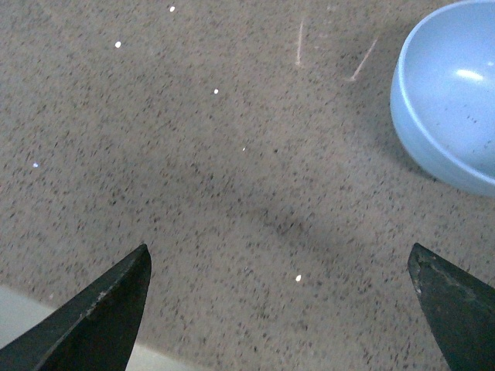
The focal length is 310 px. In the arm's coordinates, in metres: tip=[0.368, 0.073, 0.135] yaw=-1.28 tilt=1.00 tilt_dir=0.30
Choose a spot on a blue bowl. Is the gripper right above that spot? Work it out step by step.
Blue bowl: pixel (442, 94)
Spot straight below the gripper: (260, 299)
Offset right in the image ≈ 0.144 m
Offset up in the image ≈ 0.152 m
Image right, in the arm's axes = (cos(yaw), sin(yaw)) = (cos(-1.28), sin(-1.28)) = (0.287, -0.958)
Image up, in the arm's axes = (-sin(yaw), cos(yaw)) = (0.958, 0.287)
Move = offset right · image right + offset up · image up = 0.144 · (0.287, -0.958) + 0.152 · (0.958, 0.287) = (0.187, -0.094) m
Goal = tip + move = (0.368, 0.073) + (0.187, -0.094) = (0.555, -0.021) m
Distance to move = √(0.187² + (-0.094)²) = 0.209 m
Lined up (within 0.02 m)? 0.209 ≥ 0.02, so no
